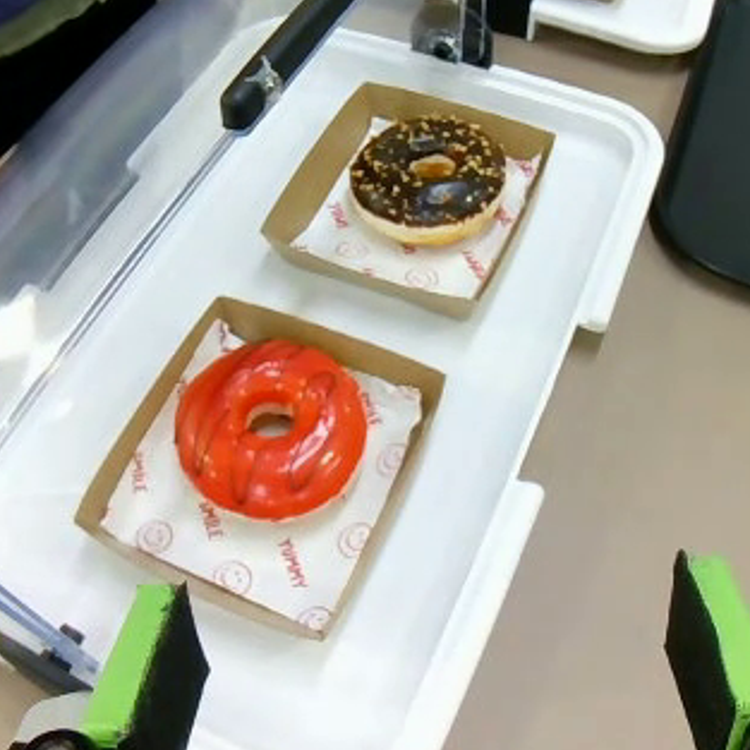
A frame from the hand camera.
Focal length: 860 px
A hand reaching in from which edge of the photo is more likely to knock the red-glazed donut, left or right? Left
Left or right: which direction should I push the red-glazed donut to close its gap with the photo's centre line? Right
